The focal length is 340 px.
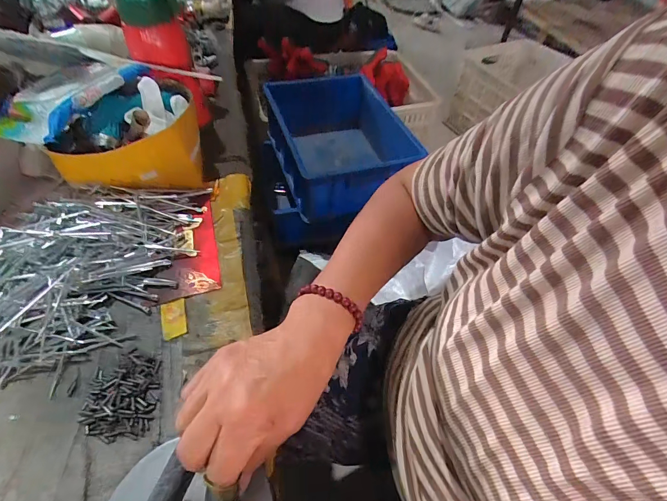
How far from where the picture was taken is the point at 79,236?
37.6 cm

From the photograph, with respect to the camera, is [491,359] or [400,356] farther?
[400,356]

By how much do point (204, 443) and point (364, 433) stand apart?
29.0 cm

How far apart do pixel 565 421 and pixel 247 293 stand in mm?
300

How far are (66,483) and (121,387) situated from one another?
2.98 inches

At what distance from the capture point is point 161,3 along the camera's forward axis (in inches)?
17.75

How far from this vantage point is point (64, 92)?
1.260 feet

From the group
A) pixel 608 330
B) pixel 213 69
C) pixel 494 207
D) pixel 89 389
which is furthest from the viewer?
pixel 213 69

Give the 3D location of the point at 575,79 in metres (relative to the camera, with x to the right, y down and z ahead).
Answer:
(0.154, -0.109, 0.218)

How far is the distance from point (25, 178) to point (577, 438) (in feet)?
2.234

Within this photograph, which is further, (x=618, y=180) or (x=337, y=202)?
(x=337, y=202)

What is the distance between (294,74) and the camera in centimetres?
148.8

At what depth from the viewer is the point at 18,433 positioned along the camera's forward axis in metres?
0.300

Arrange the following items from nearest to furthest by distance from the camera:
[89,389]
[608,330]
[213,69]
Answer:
1. [608,330]
2. [89,389]
3. [213,69]

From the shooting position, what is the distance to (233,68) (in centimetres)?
95.7

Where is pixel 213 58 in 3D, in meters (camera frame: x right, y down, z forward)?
(-0.266, -0.427, 0.762)

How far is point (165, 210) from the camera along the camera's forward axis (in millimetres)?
445

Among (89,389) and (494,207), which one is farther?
(89,389)

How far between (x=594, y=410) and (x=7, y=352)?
483 millimetres

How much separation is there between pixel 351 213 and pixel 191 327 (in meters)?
0.631

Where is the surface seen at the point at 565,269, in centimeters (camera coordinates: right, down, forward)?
(14.3, 1.2, 21.1)

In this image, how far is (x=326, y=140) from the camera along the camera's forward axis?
1.155 meters

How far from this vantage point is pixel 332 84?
1117 mm
